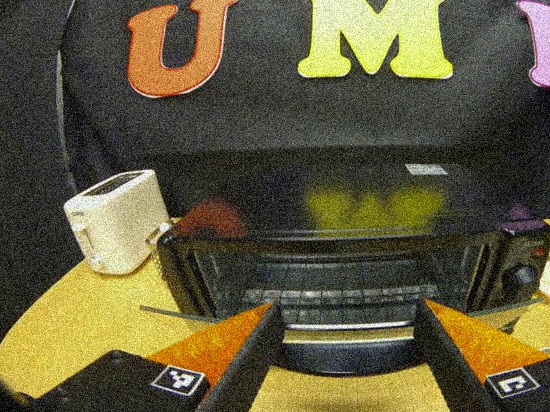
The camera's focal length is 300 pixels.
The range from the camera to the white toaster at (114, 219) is 18.0 in.
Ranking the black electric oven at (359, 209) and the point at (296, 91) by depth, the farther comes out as the point at (296, 91).
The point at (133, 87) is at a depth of 25.1 in.
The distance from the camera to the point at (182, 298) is 10.2 in.
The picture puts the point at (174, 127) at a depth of 25.7 in.
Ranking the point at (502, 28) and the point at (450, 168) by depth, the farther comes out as the point at (502, 28).
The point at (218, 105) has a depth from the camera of 24.2 in.
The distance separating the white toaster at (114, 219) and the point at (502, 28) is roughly 36.8 in.
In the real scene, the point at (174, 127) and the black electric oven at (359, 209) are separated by 22.2 in, point to point.
